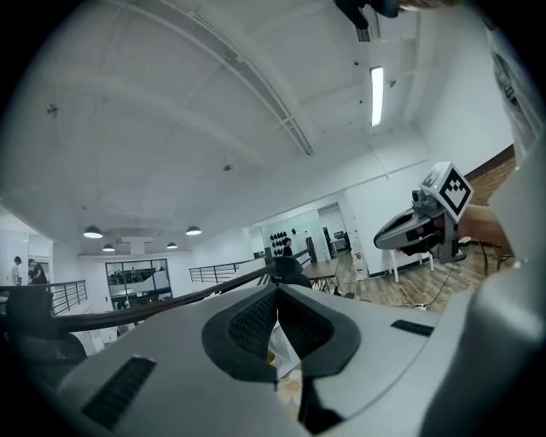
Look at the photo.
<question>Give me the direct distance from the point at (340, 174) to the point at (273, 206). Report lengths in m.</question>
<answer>I get 2.079 metres.</answer>
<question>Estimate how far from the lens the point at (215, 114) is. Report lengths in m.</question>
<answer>The camera is 1.837 metres from the point at (215, 114).</answer>
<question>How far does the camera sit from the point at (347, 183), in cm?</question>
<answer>Close to 290.3 centimetres.</answer>
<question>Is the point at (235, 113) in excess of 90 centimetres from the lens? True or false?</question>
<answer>true</answer>
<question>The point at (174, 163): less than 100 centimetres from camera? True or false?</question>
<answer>false</answer>
